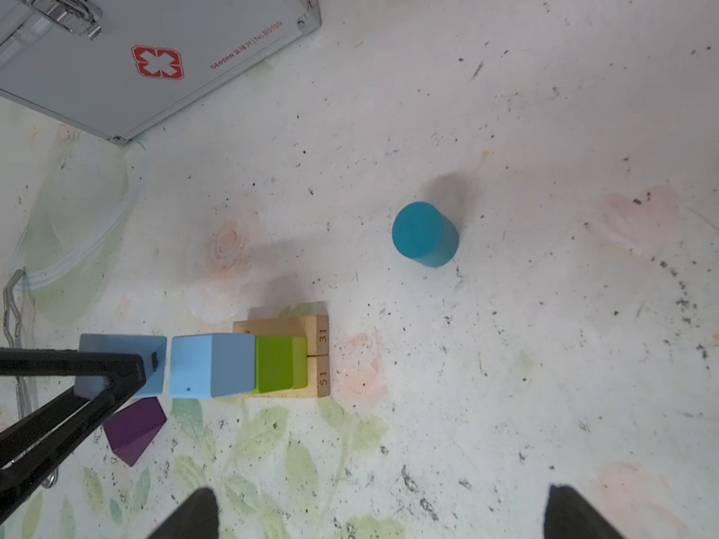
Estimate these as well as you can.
Prompt: Would you say the teal cylinder seen at x=423, y=234 or the point at x=275, y=6 is farther from the camera?
Response: the point at x=275, y=6

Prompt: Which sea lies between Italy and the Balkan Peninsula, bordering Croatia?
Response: The Adriatic Sea lies between Italy and the Balkan Peninsula.

Prompt: Which is nearest the camera out of the light-blue cube seen at x=204, y=366 and the point at x=383, y=173?
Response: the light-blue cube seen at x=204, y=366

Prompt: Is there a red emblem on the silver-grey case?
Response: Yes, the silver-grey case bears a red emblem.

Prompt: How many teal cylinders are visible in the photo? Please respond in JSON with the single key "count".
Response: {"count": 1}

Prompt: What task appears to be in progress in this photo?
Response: The gripper appears to be arranging or stacking coloured blocks.

Prompt: Distance to the point at x=167, y=85 exceeds distance to the point at x=685, y=400 by how much, in mm?
Response: 183 millimetres

Prompt: What depth does the camera see the point at x=462, y=85 at, in mm?
Response: 251 millimetres

